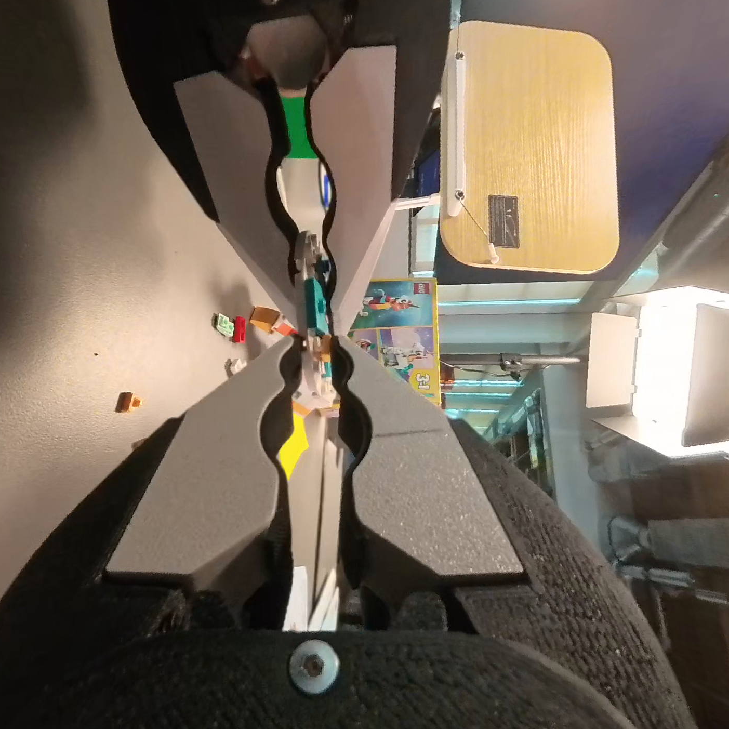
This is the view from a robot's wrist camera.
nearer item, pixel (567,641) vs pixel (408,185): pixel (567,641)
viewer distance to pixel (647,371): 79cm
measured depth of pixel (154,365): 17cm
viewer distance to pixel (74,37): 13cm
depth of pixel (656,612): 412cm
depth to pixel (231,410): 9cm
